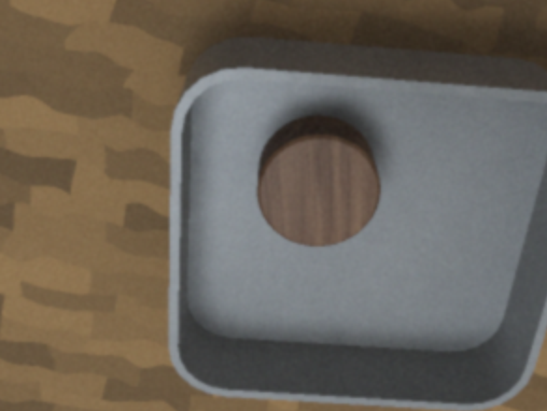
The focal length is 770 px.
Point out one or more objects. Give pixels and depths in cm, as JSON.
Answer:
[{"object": "tray", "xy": [428, 245], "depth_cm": 29.1}, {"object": "cylinder", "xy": [318, 182], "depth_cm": 25.7}]

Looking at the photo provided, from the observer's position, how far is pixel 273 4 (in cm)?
25.5

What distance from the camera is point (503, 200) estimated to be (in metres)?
0.282

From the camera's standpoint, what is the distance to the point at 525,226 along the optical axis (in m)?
0.287

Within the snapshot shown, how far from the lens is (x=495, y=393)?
0.937 feet

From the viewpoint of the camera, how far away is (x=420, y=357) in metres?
0.308

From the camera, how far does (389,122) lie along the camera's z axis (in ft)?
0.883
